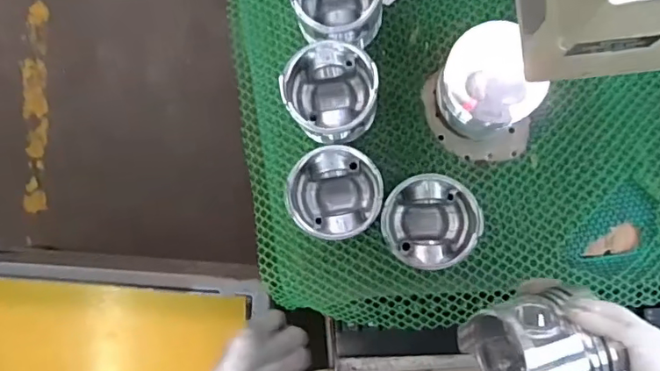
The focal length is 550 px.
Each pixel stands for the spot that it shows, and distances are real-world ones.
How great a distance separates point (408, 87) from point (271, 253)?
23.3 cm

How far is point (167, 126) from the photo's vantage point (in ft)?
5.034

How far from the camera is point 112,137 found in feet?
4.860

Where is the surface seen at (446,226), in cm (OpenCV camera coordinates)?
(11.9, 4.2, 55.8)

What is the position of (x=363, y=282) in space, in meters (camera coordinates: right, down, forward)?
(0.036, 0.104, 0.579)

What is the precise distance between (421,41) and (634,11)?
0.422 meters

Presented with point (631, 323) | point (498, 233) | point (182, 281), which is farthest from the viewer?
point (182, 281)

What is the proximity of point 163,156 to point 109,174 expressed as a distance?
0.495ft

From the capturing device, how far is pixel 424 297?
577 mm

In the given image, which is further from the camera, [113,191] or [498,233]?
[113,191]

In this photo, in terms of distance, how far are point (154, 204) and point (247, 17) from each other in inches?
40.08

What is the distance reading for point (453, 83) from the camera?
1.625 ft

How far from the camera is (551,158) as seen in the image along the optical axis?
0.571 metres

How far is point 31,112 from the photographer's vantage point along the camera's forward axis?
4.607ft

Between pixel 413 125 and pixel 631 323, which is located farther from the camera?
pixel 413 125

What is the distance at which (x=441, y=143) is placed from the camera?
586mm

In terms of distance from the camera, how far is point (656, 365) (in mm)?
362

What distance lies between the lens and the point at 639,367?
370 millimetres

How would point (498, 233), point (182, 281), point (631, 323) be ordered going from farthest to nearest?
point (182, 281) → point (498, 233) → point (631, 323)

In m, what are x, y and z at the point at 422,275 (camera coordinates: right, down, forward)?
(0.098, 0.096, 0.574)

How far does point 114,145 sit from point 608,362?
4.496 ft

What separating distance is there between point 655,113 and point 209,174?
1.211m

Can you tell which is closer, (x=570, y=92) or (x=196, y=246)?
(x=570, y=92)
